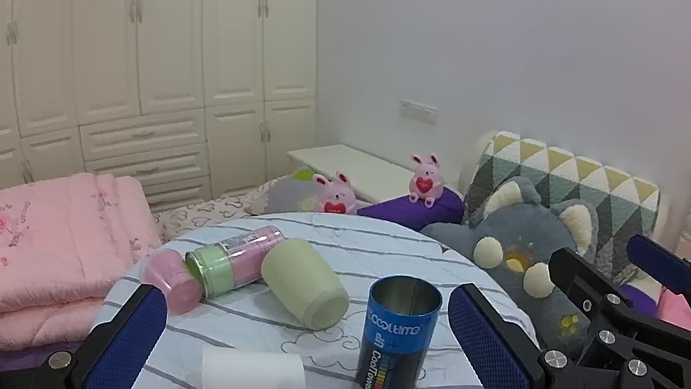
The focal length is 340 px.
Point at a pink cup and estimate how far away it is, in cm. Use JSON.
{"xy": [167, 272], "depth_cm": 38.8}
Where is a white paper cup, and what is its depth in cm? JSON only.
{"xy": [240, 382], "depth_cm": 24.2}
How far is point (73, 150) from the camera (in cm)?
164.9
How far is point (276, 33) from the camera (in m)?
2.050
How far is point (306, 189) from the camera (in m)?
1.483
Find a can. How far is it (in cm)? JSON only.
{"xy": [402, 304], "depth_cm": 30.3}
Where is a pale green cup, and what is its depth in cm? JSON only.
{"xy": [295, 272], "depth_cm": 38.9}
